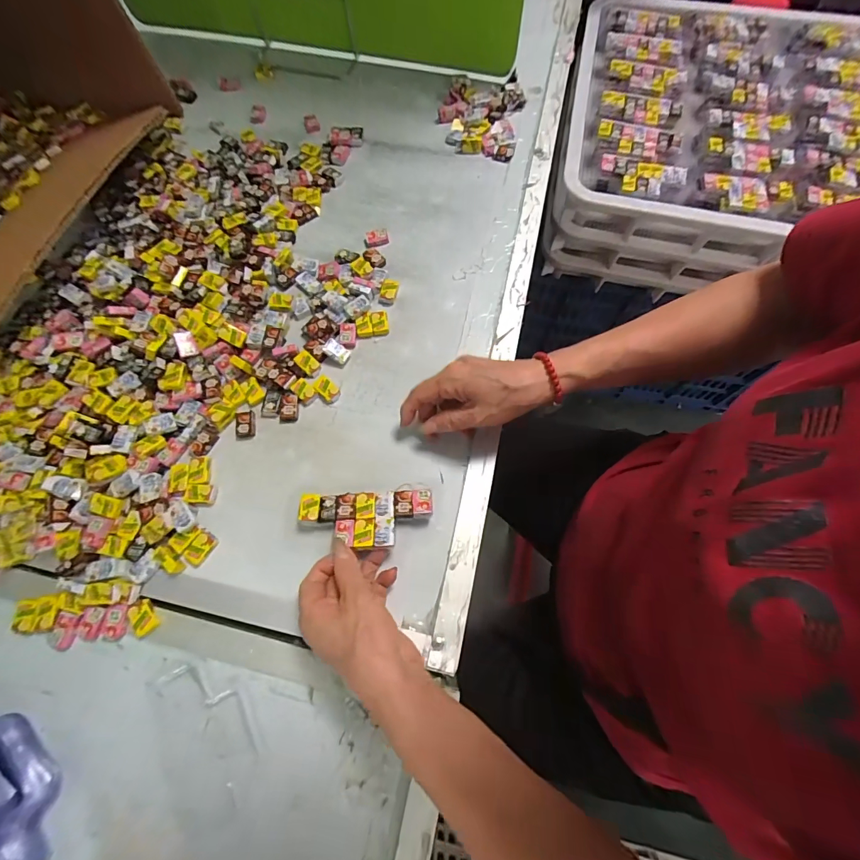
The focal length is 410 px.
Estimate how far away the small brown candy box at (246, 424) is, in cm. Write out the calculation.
Endpoints: (245, 410), (245, 439)
Physical size ≈ 2.8 cm
Size in the image = 439 - 410 = 29 px
Distance = focal length · physical size / size in the image = 410 · 2.8 / 29 = 39.6 cm
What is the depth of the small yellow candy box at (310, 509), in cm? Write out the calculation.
Endpoints: (309, 493), (309, 522)
Physical size ≈ 2.6 cm
Size in the image = 522 - 493 = 29 px
Distance = focal length · physical size / size in the image = 410 · 2.6 / 29 = 36.8 cm
